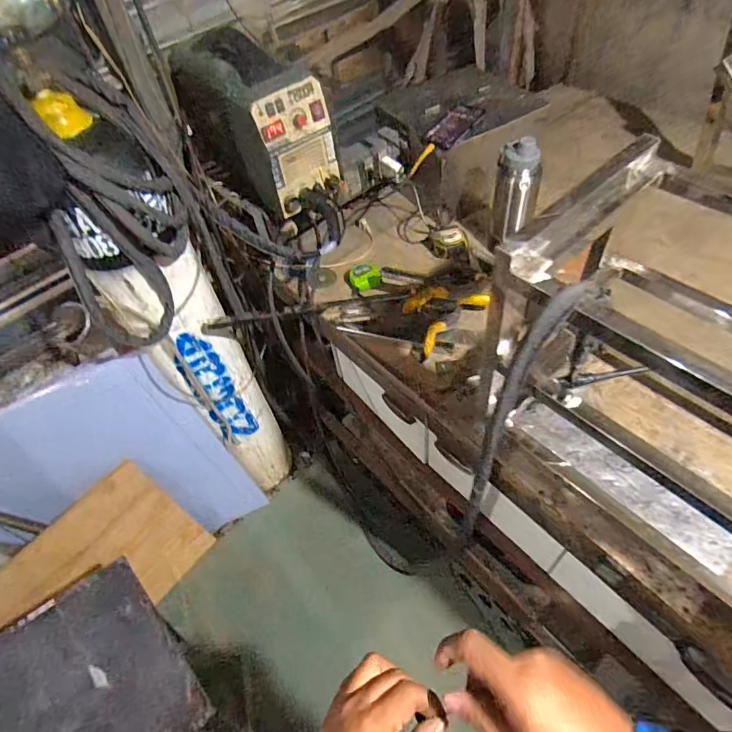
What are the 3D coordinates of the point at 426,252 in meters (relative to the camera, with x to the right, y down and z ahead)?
(0.143, -0.269, 1.116)

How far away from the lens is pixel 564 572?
90.7cm

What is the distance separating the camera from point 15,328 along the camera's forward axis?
133.6 centimetres

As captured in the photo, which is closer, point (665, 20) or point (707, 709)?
point (707, 709)

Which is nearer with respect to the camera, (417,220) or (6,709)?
(6,709)

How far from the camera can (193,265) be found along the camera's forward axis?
1.035 meters

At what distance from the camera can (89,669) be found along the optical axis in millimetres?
834

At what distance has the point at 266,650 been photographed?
4.454 feet

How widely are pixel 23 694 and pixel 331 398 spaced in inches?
42.80

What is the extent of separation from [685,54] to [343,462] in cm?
185.6

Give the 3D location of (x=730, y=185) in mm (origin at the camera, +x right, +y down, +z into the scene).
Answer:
(848, -421, 1096)

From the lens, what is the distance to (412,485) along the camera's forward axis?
1.504m

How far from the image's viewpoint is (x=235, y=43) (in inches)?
33.85

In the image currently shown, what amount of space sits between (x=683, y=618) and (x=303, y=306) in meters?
0.886

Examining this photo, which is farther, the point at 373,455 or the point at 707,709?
the point at 373,455

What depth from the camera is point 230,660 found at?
51.29 inches

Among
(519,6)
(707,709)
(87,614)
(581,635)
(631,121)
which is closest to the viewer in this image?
(707,709)

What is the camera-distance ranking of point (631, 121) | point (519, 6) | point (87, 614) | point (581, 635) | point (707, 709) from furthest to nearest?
point (519, 6)
point (631, 121)
point (581, 635)
point (87, 614)
point (707, 709)

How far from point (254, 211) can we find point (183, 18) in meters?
0.440

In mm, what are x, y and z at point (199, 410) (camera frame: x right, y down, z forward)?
(-454, 121, 1279)

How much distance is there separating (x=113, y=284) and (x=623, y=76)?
1.975 meters

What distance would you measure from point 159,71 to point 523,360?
95.9cm

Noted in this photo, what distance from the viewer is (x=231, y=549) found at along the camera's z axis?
1483mm
